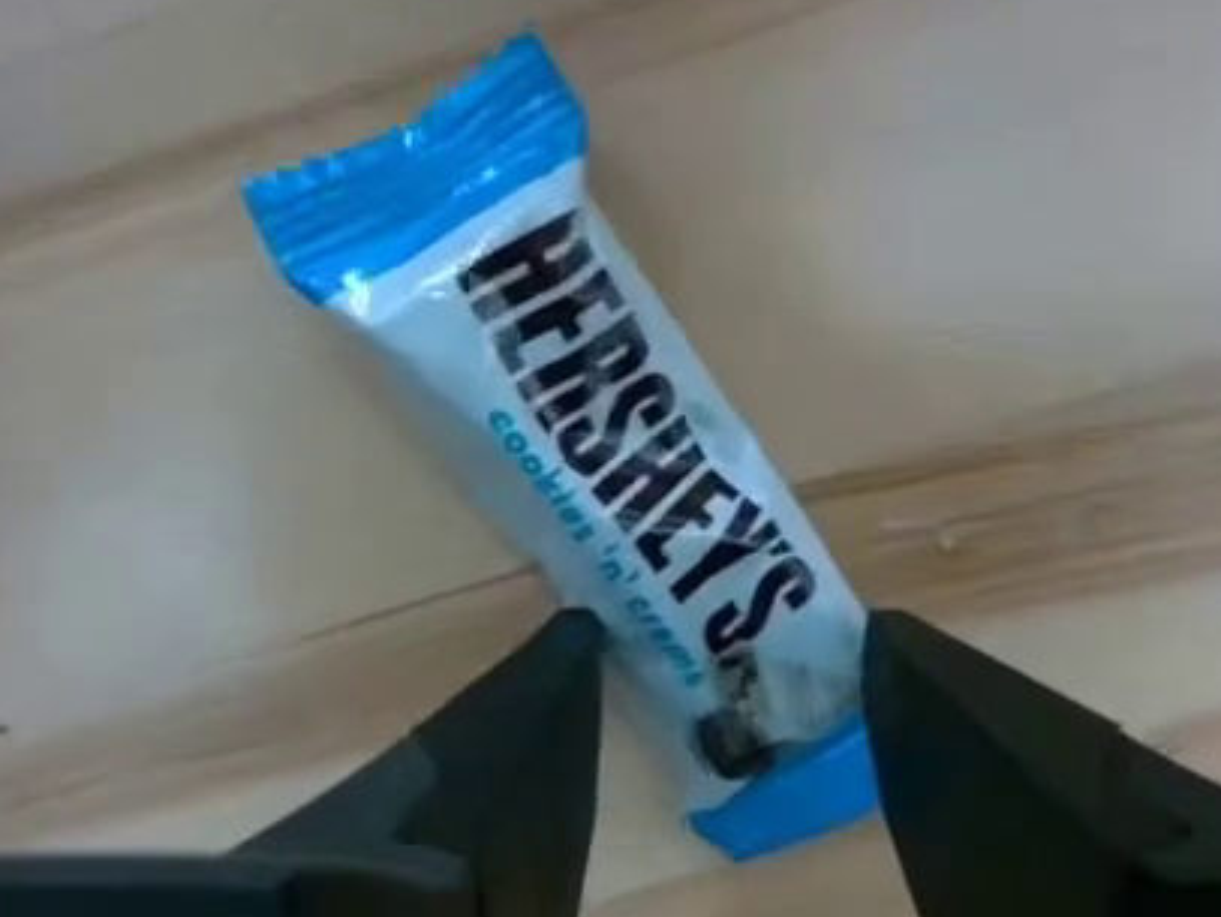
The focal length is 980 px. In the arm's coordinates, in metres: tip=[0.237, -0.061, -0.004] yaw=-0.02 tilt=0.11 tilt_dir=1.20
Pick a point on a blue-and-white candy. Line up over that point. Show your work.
Blue-and-white candy: at (612, 446)
Going straight down, the gripper lands at: (735, 650)
Gap right in the picture ≈ -0.014 m
Gap up in the picture ≈ 0.026 m
Picture right, in the arm's axes = (cos(yaw), sin(yaw)) = (cos(-0.02), sin(-0.02)) = (1.000, -0.020)
Picture up, in the arm's axes = (-sin(yaw), cos(yaw)) = (0.020, 1.000)
Move = gap right × picture right + gap up × picture up = -0.014 × (1.000, -0.020) + 0.026 × (0.020, 1.000) = (-0.013, 0.026) m
New position = tip + move = (0.237, -0.061) + (-0.013, 0.026) = (0.224, -0.035) m
Length of the move = √((-0.013)² + 0.026²) = 0.029 m
Lined up already (within 0.02 m)? 0.029 ≥ 0.02, so no
